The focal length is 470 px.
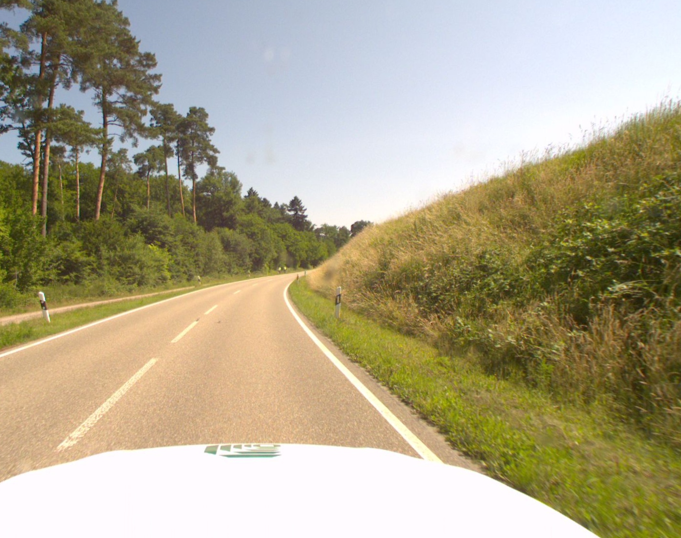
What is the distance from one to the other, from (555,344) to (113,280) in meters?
38.9

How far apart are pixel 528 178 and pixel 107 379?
43.5 feet

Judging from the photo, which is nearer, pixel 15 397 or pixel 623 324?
pixel 15 397

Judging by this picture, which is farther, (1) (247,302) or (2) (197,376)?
(1) (247,302)

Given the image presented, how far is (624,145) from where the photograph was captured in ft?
39.9

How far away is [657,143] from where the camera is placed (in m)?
11.1

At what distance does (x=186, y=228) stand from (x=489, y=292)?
5358 centimetres

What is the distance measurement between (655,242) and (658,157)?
393cm

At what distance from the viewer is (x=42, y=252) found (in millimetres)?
27498

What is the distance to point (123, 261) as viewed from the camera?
41267 mm

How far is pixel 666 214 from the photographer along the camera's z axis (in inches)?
340

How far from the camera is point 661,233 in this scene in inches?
295

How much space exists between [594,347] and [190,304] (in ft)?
53.4

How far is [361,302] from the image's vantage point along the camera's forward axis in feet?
50.6

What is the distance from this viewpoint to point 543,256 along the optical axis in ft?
30.6

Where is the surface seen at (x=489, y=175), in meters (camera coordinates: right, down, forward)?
(5.41, -3.58, 19.91)

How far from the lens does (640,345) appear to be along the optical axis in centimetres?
597

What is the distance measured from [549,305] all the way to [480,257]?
472 cm

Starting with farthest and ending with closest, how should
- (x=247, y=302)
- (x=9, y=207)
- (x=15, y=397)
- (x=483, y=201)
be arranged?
(x=9, y=207) → (x=247, y=302) → (x=483, y=201) → (x=15, y=397)

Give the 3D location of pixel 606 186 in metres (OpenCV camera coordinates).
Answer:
(5.26, -1.70, 11.22)

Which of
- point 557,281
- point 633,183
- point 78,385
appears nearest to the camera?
point 78,385

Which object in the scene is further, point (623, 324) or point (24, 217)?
point (24, 217)

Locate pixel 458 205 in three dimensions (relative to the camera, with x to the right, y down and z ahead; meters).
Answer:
(4.04, -2.34, 18.85)
